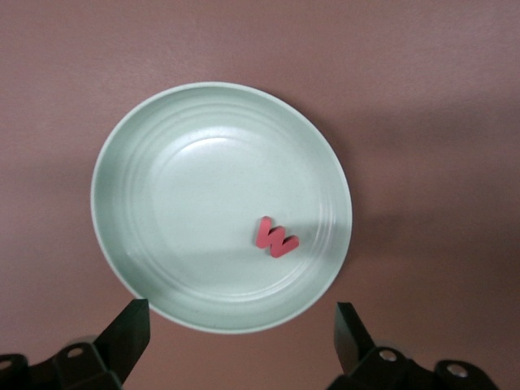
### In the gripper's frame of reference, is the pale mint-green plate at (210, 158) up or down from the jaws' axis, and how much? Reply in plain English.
For the arm to point straight at the pale mint-green plate at (210, 158), its up/down shift in gripper coordinates is 9 cm up.

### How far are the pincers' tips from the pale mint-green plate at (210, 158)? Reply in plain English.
Distance from the claw tips to the pale mint-green plate at (210, 158) is estimated at 13 cm.

